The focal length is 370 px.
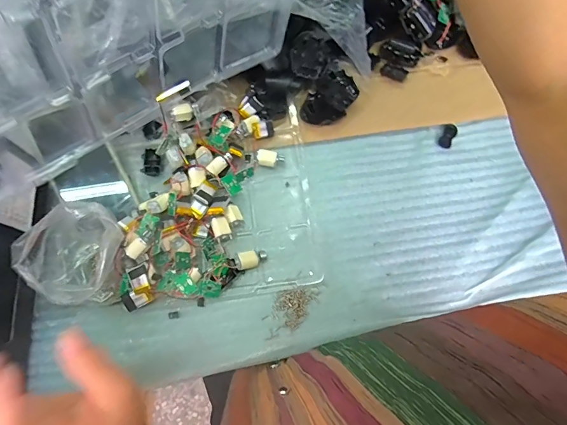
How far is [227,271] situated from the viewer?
442 millimetres

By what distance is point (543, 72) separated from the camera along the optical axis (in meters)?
0.258

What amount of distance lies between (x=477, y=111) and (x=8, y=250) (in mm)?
609

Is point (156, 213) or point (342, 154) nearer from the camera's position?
point (156, 213)

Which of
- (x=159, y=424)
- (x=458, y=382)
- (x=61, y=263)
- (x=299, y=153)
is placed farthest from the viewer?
(x=159, y=424)

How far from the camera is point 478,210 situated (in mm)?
481

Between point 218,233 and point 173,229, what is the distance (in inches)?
2.07

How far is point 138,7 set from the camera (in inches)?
16.15

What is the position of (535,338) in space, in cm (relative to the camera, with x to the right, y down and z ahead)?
(13.4, 6.7, 19.8)

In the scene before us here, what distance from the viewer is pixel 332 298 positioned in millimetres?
451

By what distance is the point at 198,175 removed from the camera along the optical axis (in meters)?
0.470

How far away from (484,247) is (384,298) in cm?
14.2

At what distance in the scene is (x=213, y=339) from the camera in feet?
1.413

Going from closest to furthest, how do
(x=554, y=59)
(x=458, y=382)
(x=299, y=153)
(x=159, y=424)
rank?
(x=458, y=382)
(x=554, y=59)
(x=299, y=153)
(x=159, y=424)

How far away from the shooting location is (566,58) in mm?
250

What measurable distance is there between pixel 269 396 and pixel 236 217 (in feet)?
0.673

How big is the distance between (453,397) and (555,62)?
0.752 feet

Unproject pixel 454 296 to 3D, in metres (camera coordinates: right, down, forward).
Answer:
(0.207, 0.102, 0.450)

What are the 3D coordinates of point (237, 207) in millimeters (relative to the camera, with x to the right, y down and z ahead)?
(-58, -7, 470)

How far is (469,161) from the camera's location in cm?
50.4

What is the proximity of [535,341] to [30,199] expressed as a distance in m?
0.503

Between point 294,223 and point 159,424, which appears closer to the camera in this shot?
point 294,223

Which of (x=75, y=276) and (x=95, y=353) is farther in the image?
(x=75, y=276)
